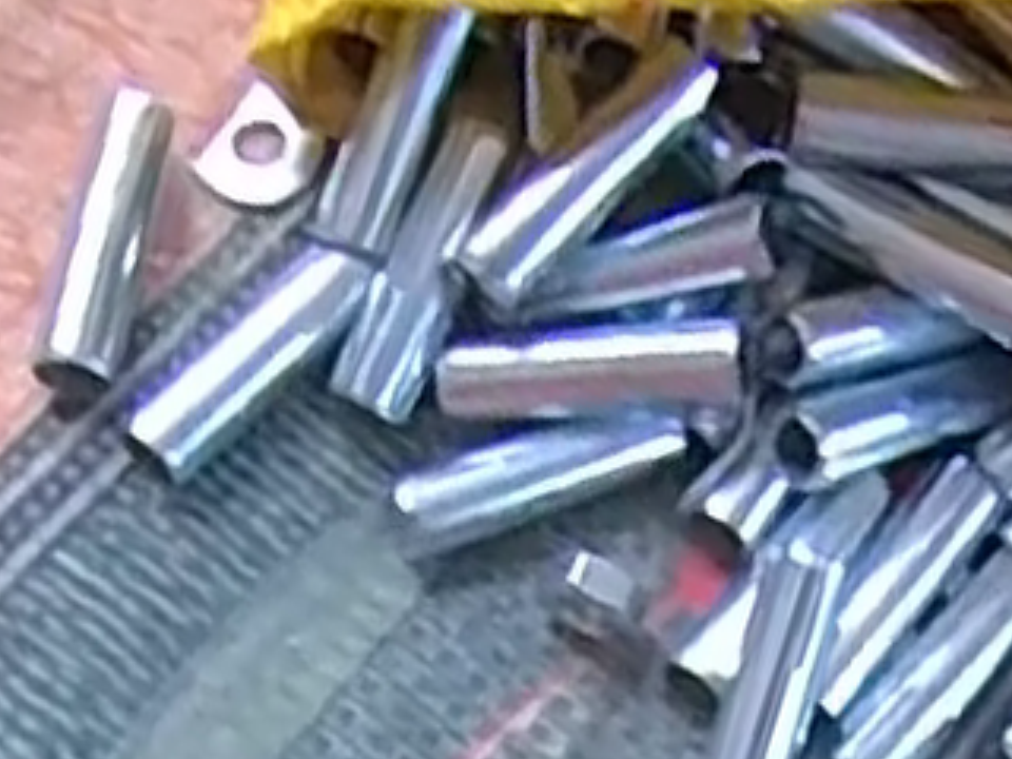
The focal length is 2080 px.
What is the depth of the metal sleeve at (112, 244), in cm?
28.6
